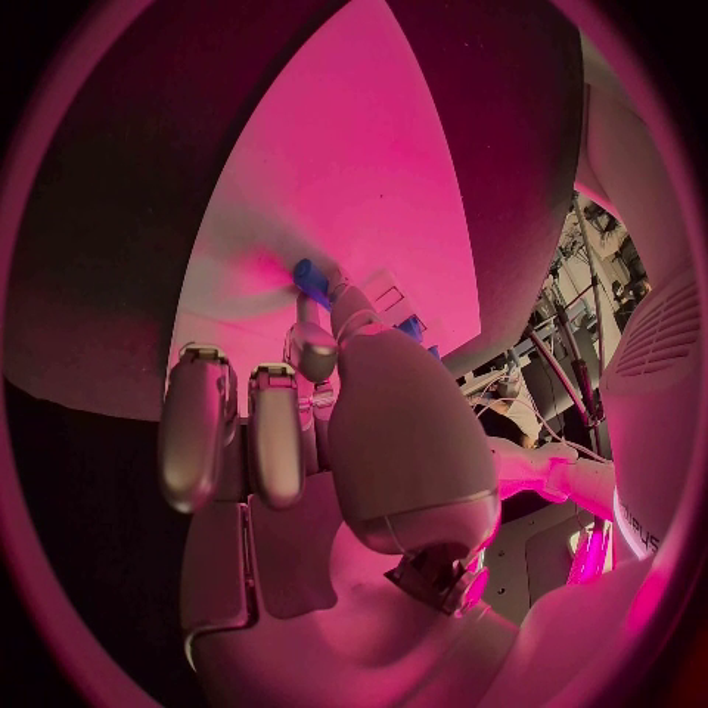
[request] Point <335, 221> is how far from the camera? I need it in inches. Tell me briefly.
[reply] Measured from the camera, point <335, 221> is 3.9 in away.
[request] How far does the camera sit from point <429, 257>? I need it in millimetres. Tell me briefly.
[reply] The camera sees point <429, 257> at a depth of 139 mm.
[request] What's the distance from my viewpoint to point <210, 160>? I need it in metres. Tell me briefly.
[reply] The z-distance from the camera to point <210, 160> is 0.054 m.
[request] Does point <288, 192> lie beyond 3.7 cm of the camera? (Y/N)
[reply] Y
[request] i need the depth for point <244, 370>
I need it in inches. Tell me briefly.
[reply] Measured from the camera, point <244, 370> is 7.4 in away.
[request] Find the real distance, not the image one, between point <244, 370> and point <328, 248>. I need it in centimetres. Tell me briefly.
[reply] Measured in 3D, the distance from point <244, 370> to point <328, 248> is 13.9 cm.
